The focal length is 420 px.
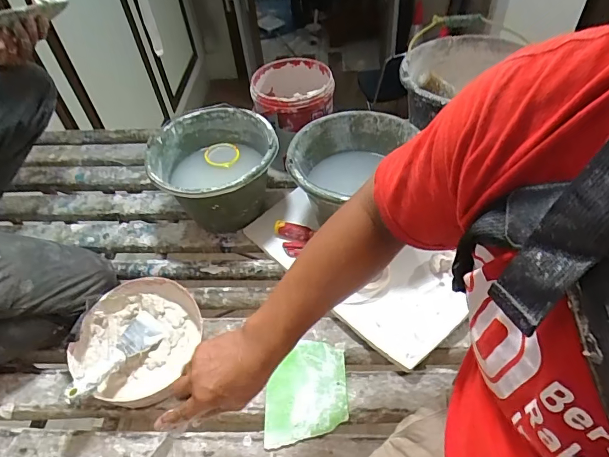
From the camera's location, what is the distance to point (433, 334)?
2.221 feet

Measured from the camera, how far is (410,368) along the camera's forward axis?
25.54 inches

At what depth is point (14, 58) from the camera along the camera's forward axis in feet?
2.330

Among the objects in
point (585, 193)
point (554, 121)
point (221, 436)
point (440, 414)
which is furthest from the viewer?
point (221, 436)

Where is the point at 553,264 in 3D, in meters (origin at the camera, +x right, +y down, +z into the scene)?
(0.135, 0.020, 0.230)

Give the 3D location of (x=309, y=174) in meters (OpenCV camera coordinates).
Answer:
(0.010, -0.103, 0.810)

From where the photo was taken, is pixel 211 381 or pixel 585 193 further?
pixel 211 381

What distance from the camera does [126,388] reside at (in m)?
0.670

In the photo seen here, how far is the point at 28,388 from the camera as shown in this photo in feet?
2.248

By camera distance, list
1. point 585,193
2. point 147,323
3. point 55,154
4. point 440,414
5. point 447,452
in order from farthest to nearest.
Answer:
point 55,154 → point 147,323 → point 440,414 → point 447,452 → point 585,193

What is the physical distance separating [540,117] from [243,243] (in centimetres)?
65.4

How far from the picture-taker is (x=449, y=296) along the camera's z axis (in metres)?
0.711

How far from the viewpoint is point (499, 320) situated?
11.28 inches

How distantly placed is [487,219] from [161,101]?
7.875ft

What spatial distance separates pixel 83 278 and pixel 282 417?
39.0cm

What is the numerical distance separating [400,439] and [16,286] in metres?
0.577

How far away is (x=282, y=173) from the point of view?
3.097 ft

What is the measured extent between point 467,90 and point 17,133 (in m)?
0.738

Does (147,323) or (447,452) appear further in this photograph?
(147,323)

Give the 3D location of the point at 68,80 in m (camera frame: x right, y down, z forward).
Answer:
(-1.049, -0.658, 1.877)

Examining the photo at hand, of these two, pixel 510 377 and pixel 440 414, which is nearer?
pixel 510 377

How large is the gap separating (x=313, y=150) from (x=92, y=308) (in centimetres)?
47.4

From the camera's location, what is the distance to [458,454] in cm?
39.8
